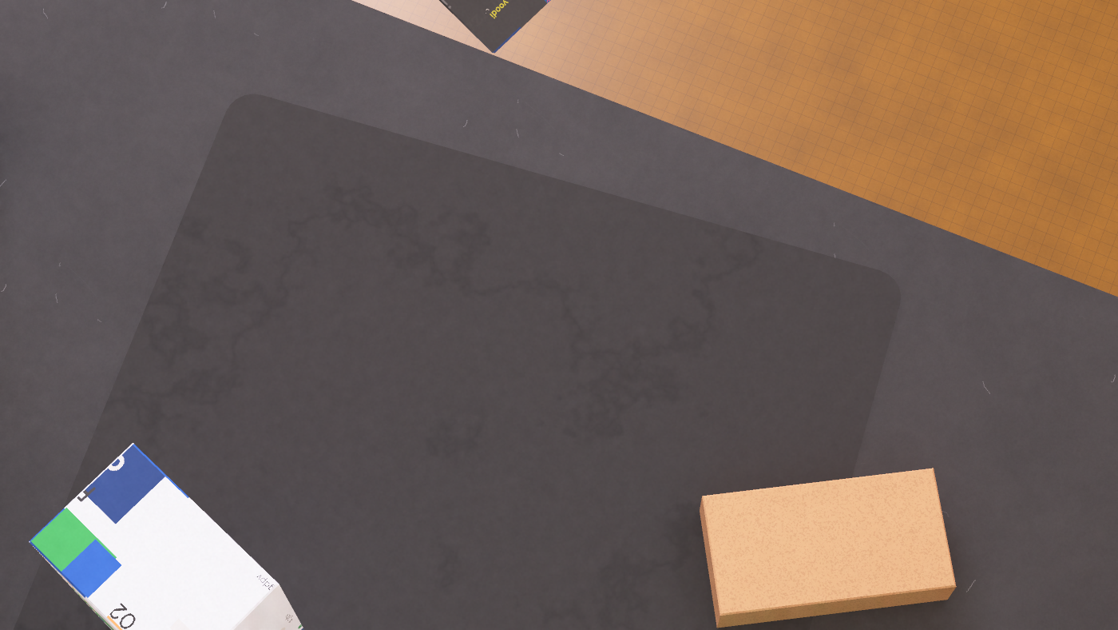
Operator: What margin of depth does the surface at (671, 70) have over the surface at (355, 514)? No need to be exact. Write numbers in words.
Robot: eighty-four centimetres
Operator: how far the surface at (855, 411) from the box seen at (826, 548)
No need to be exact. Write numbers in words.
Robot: nine centimetres
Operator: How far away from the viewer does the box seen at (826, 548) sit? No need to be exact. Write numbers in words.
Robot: one hundred seven centimetres
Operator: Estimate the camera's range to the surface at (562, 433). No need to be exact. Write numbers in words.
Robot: one hundred twelve centimetres
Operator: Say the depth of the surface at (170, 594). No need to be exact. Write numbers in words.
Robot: ninety-three centimetres
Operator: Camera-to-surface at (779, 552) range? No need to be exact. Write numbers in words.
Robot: one hundred seven centimetres
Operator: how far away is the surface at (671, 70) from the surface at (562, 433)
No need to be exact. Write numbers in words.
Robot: eighty-seven centimetres
